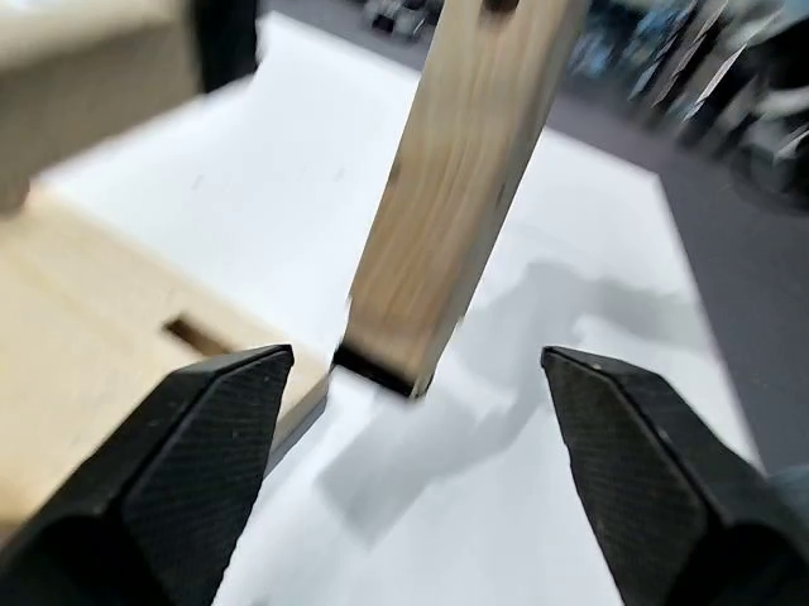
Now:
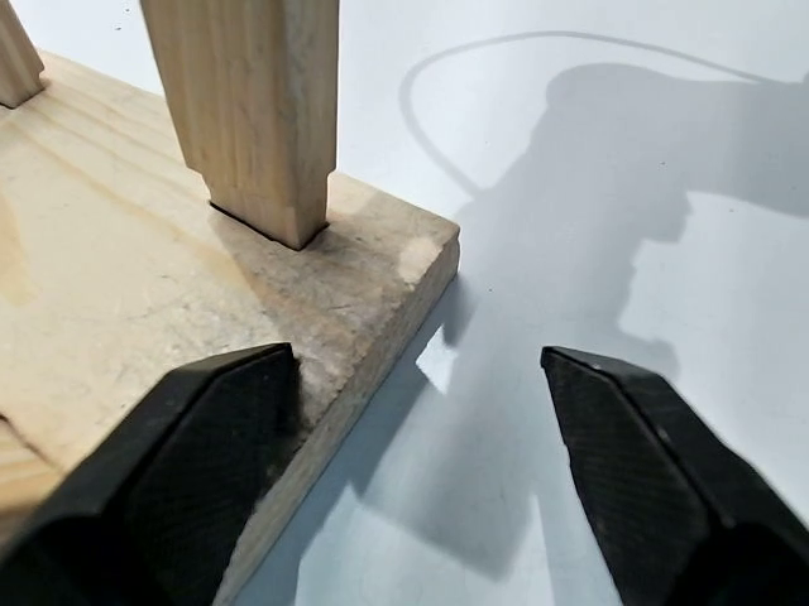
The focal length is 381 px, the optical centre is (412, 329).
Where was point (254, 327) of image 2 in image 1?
hidden
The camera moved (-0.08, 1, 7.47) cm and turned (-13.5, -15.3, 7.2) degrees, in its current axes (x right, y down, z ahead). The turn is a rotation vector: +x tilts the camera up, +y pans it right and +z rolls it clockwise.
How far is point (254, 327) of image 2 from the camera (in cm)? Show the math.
Match in image 1: hidden, so can't triangulate
Depth ≈ 10.3 cm
